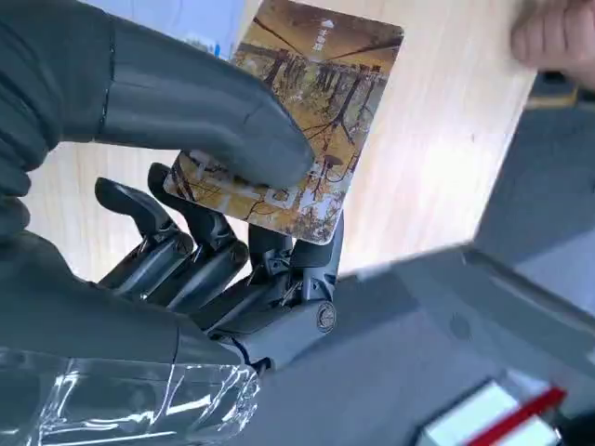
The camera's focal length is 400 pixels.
the spot at <382, 327> depth (feet)	7.0
the spot at <443, 146> or the spot at <568, 205> farther away	spot at <568, 205>
the spot at <505, 238> distance to camera (feet)	8.1
the spot at <302, 429> depth from viewpoint (feet)	7.1
distance camera to the spot at <430, 149> (feet)	1.5
distance from camera to the spot at <463, 85> (feet)	1.4
the spot at <463, 85> / the spot at <302, 429> distance (feet)	7.1
